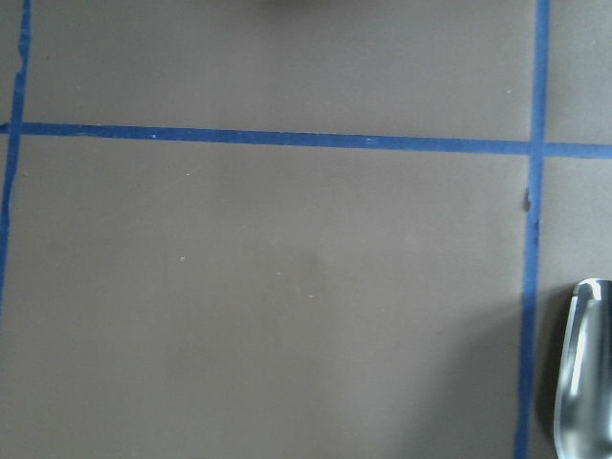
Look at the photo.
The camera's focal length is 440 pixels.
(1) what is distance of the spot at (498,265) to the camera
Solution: 326 millimetres
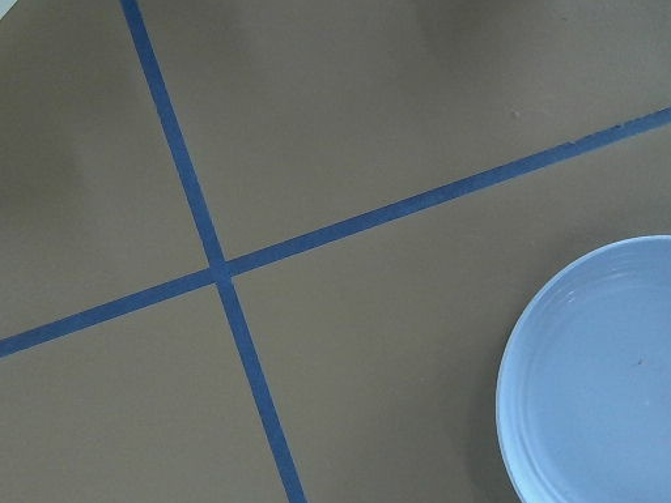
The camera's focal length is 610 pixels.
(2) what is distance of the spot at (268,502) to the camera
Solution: 363 millimetres
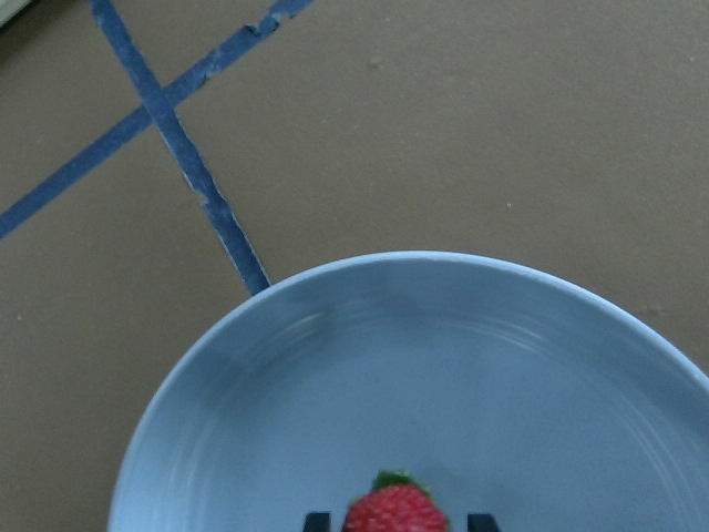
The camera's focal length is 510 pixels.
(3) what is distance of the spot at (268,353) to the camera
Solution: 173 millimetres
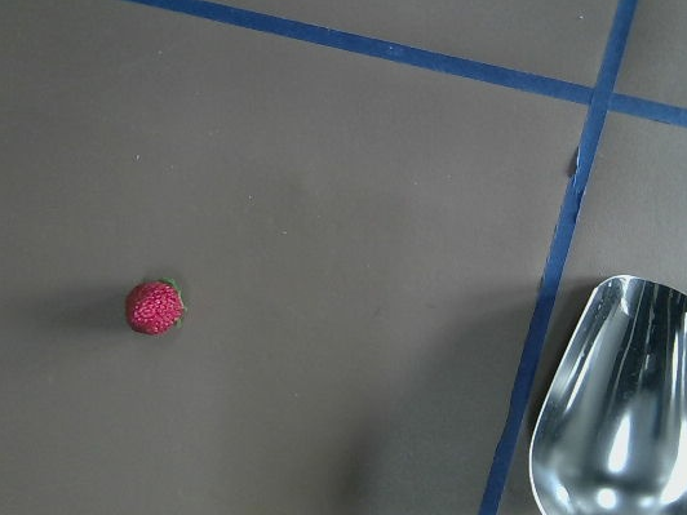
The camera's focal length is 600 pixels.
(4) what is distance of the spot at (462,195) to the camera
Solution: 348 millimetres
